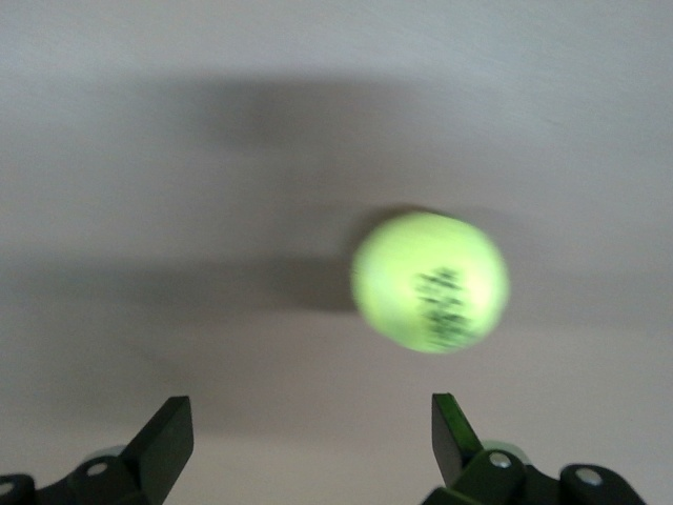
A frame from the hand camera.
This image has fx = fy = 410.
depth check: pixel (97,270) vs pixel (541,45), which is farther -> pixel (97,270)
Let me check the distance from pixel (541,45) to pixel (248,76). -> ~14.2 cm
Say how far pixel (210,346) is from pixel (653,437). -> ~30.2 cm
